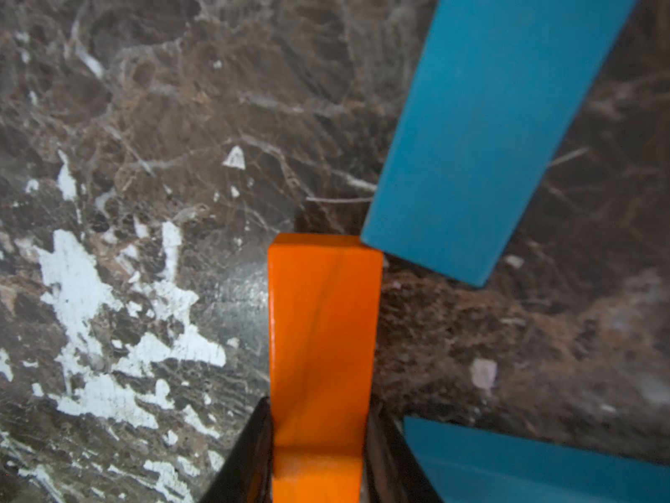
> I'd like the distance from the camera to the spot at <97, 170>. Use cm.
roughly 9.5 cm
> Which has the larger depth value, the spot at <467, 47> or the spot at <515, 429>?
the spot at <515, 429>
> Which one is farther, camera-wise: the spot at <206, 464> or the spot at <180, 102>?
the spot at <206, 464>
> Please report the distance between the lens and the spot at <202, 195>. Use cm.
roughly 8.9 cm
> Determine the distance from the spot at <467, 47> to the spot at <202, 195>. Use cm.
roughly 7.8 cm
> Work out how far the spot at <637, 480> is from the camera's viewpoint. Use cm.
roughly 8.1 cm
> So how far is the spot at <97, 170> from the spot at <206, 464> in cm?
roughly 12.7 cm
